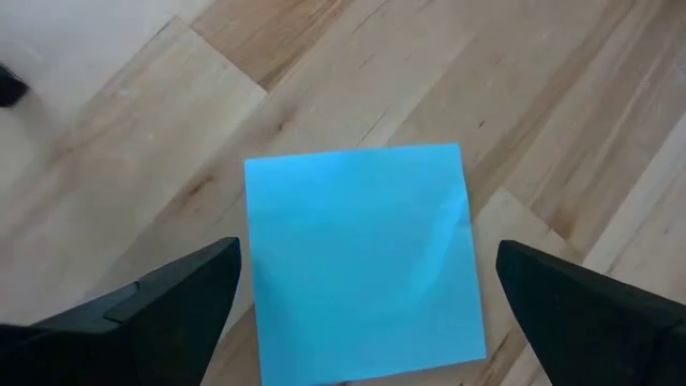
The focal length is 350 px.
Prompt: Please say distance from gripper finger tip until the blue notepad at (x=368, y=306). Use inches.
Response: About 0.7 in.

